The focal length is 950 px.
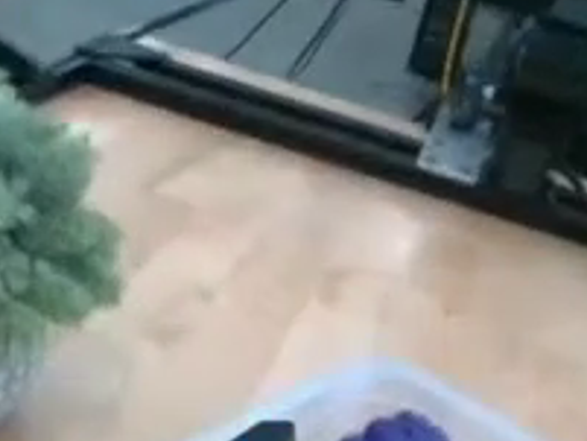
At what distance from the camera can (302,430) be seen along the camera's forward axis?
14.93 inches

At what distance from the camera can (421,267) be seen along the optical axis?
64.1 centimetres

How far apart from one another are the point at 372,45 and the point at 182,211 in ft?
10.985

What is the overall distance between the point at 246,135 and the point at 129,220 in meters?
0.212

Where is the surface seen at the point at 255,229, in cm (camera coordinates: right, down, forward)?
(-2.3, 0.7, 63.4)

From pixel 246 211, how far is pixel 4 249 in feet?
1.086

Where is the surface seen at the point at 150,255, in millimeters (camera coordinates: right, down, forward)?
(-82, 22, 570)

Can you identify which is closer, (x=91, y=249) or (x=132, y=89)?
(x=91, y=249)

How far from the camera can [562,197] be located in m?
0.785

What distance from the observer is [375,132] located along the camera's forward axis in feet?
2.714

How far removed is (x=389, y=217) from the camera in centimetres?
71.1

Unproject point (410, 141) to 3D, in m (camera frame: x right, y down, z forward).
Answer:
(0.104, -0.068, 0.828)

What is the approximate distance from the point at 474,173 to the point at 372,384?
0.414 m

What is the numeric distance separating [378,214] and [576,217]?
17.5 cm

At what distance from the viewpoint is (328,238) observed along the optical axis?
652 mm

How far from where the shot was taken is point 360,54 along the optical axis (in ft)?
12.333

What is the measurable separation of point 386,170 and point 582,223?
165 millimetres

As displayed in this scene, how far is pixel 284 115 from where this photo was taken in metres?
0.830

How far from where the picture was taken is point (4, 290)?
330 millimetres
